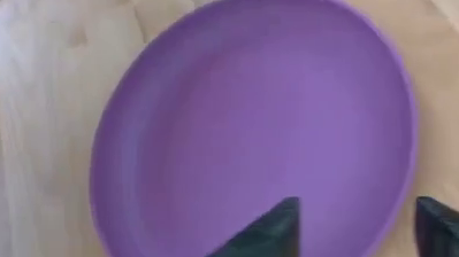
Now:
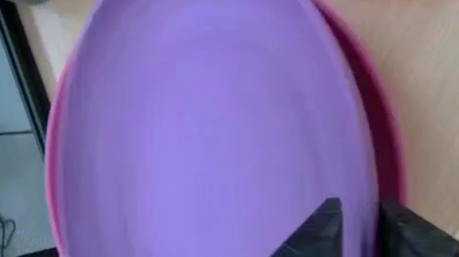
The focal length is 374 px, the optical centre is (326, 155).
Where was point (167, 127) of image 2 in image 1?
out of view
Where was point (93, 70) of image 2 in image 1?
out of view
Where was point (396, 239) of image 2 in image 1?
on the gripper
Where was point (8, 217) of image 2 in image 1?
out of view
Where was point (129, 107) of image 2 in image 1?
out of view
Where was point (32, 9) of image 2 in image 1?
out of view
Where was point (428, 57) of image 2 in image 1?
out of view
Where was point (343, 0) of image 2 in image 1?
out of view
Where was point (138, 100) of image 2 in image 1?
out of view
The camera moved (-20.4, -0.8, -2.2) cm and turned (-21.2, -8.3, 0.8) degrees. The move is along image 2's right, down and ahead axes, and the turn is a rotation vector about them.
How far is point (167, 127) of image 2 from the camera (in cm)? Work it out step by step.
In image 1: out of view, so can't triangulate
Depth ≈ 19.0 cm
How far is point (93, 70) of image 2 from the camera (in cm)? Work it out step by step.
In image 1: out of view, so can't triangulate
Depth ≈ 18.7 cm
